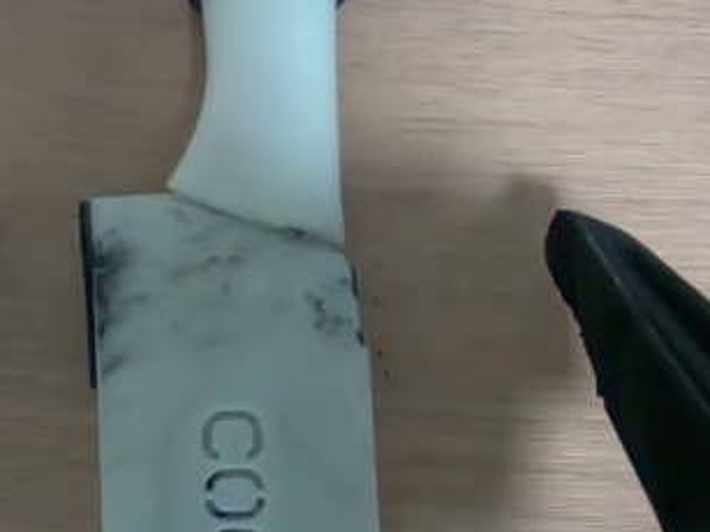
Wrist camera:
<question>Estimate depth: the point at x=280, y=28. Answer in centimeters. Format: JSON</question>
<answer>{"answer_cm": 12.5}</answer>
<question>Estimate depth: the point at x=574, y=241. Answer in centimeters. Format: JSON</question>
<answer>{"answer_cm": 12.5}</answer>
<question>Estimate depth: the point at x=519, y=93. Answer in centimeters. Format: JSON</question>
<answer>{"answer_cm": 15.3}</answer>
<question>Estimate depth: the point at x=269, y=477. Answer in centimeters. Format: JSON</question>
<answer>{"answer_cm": 11.5}</answer>
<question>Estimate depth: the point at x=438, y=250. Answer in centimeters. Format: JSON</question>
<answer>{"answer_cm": 14.3}</answer>
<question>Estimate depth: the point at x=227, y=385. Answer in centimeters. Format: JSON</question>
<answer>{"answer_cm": 11.6}</answer>
